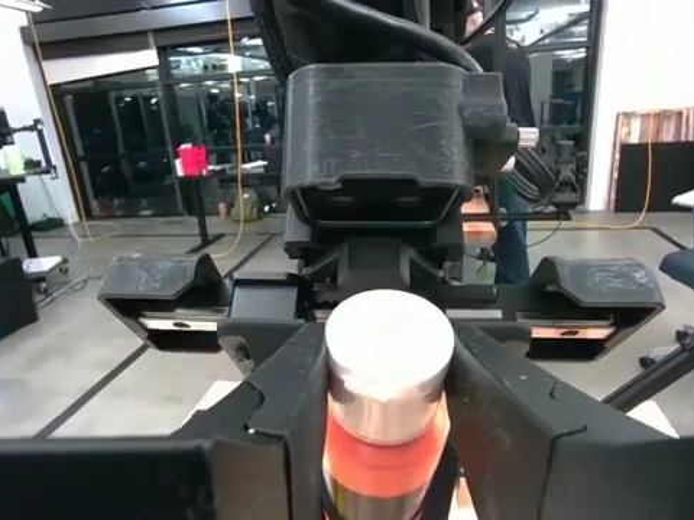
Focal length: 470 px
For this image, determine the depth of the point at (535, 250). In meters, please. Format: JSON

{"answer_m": 3.952}

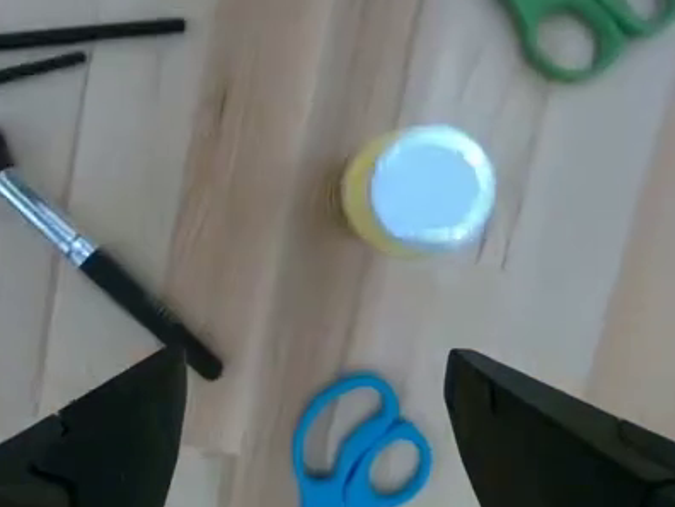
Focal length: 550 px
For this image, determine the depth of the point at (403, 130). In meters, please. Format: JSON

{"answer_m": 0.219}

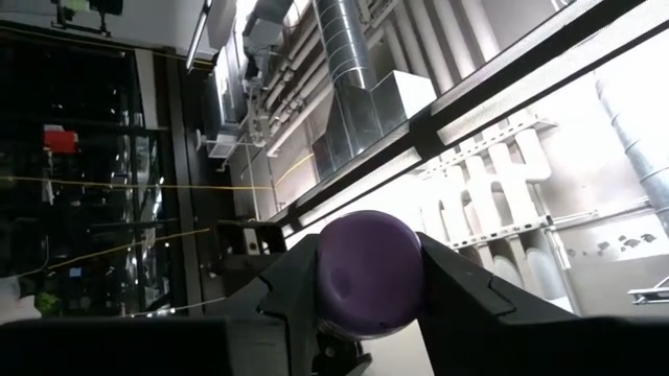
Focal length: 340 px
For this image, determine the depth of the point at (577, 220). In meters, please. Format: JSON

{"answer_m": 1.384}

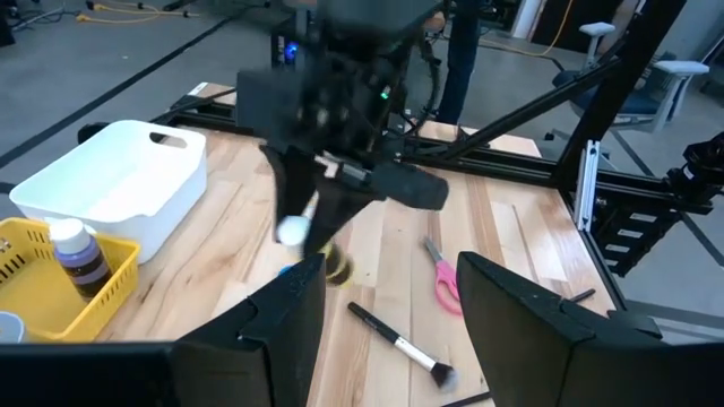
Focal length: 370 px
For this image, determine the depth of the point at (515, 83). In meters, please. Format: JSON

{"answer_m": 3.500}

